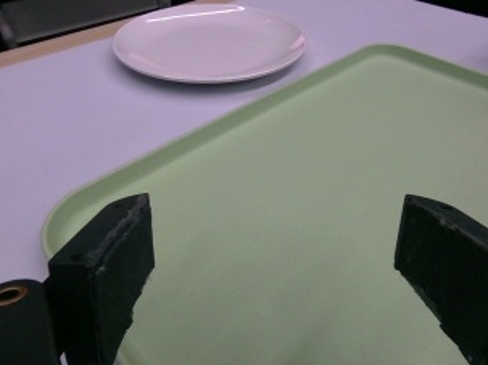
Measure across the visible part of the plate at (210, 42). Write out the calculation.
Actual size ≈ 20.2 cm
Edges: (111, 43), (305, 43)
Size in the image = 305 - 111 = 194 px
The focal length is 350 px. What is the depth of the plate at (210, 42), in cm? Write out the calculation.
Distance = focal length × actual size / size in the image = 350 × 20.2 / 194 = 36.4 cm
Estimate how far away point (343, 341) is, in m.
0.165
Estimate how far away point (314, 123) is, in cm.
28.7
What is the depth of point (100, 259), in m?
0.068
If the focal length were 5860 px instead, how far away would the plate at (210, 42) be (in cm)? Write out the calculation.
Distance = focal length × actual size / size in the image = 5860 × 20.2 / 194 = 610.2 cm
